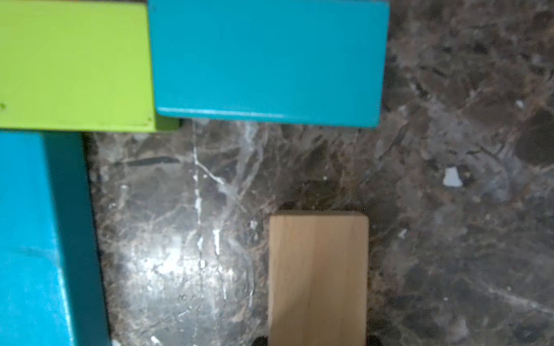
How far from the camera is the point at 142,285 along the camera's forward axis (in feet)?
0.350

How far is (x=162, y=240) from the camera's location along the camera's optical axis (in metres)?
0.103

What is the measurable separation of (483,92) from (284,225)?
7.4cm

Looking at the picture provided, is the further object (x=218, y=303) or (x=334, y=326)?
(x=218, y=303)

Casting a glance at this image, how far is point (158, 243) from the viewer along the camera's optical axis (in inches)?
4.06

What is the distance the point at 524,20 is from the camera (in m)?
0.078

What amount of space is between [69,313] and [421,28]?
137 mm

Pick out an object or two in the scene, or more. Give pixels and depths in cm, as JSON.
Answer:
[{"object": "green bar", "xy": [35, 64], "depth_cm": 8.3}, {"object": "teal bar", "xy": [267, 59], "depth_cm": 7.6}, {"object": "blue bar", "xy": [25, 269], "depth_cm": 9.4}, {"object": "tan block", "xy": [317, 278], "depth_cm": 8.1}]

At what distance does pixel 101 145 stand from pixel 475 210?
127 mm

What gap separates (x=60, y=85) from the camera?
0.083 meters

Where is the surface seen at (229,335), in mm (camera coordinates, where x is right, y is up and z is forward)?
(-17, -57, 106)

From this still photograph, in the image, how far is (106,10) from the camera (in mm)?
78

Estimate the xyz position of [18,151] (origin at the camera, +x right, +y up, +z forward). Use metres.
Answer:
(-0.070, 0.005, 0.088)

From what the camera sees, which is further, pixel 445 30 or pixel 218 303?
pixel 218 303

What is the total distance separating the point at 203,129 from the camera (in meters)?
0.095

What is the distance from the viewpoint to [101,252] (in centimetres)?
10.6

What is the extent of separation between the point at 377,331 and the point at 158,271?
0.083 metres
